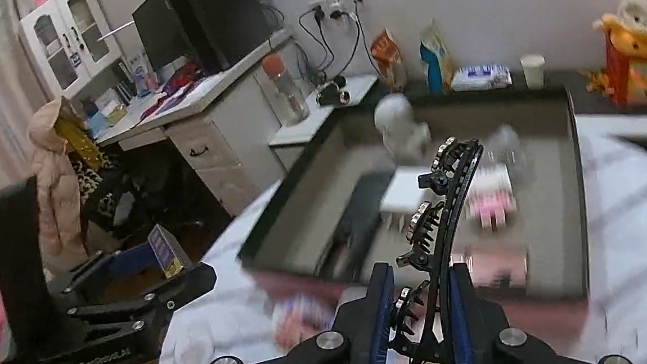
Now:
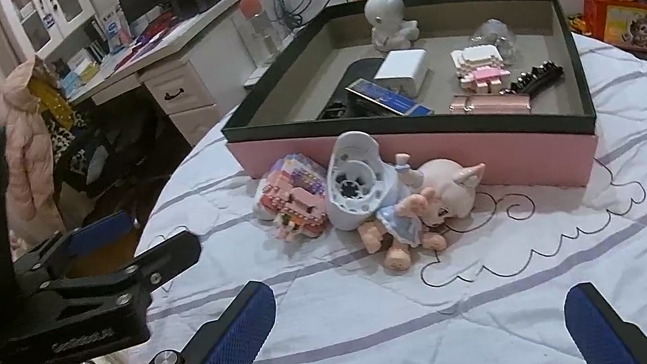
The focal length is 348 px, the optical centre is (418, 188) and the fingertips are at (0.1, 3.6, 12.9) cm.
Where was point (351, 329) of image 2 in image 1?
out of view
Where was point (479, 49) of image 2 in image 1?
[487, 175]
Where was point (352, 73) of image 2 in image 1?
[361, 191]
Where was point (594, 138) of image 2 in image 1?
[588, 298]
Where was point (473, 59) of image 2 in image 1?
[480, 189]
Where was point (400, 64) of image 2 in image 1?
[404, 192]
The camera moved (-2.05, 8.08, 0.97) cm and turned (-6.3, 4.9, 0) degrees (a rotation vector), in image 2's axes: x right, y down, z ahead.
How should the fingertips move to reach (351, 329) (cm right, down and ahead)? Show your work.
Match in image 1: out of view, so can't triangulate
Depth by eye ≈ 18.9 cm
Right of the camera ≈ -3.9 cm
Down from the camera ≈ 8.3 cm
Offset = (right, down, depth) − fingertips = (-3.9, 8.3, 18.9) − (0.1, 3.6, 12.9) = (-4.0, 4.7, 6.0) cm
Is that point where the fingertips would close? no
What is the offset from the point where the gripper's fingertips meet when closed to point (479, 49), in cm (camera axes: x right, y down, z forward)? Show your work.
Match in image 1: (487, 175)
Lens distortion: too large to triangulate
Depth by eye ≈ 29.1 cm
Right of the camera ≈ 5.5 cm
Down from the camera ≈ -12.4 cm
Offset = (right, down, depth) − fingertips = (5.5, -12.4, 29.1) − (0.1, 3.6, 12.9) = (5.4, -16.0, 16.2) cm
Is that point where the fingertips would close? no
